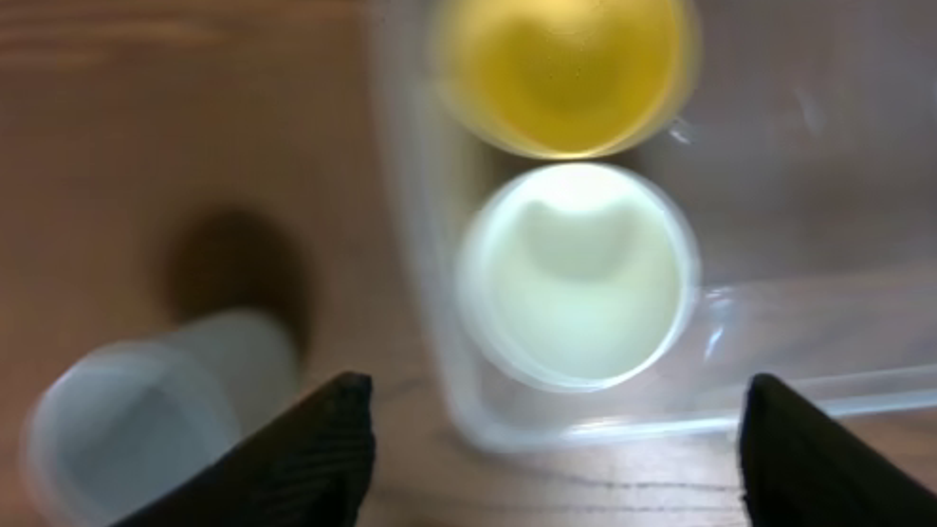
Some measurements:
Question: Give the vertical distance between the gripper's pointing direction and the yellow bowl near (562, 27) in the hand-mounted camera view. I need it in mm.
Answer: up 32

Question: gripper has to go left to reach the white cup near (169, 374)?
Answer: Yes

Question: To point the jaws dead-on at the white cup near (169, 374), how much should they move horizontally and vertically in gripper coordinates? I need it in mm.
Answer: left 149, then down 98

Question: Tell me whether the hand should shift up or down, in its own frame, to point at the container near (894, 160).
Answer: down

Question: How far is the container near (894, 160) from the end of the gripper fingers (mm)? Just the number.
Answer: 258

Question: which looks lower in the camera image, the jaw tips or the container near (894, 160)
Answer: The jaw tips

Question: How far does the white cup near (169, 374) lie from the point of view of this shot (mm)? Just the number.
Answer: 242

